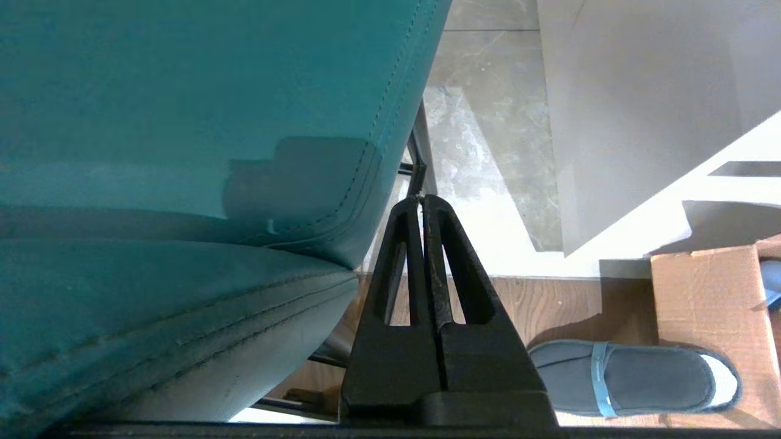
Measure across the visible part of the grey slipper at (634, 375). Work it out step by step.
Actual span: about 9.1 cm
Edge pixels: (632, 414), (637, 346)
Span in pixels = sqrt((637 - 632)^2 + (414 - 346)^2) = 68 px
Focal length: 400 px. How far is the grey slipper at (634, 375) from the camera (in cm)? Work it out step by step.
Distance = focal length * actual span / span in pixels = 400 * 9.1 / 68 = 53.5 cm
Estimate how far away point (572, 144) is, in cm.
70.7
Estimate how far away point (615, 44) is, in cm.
55.6
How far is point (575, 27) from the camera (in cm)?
71.2
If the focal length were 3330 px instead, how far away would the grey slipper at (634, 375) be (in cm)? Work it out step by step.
Distance = focal length * actual span / span in pixels = 3330 * 9.1 / 68 = 445.6 cm
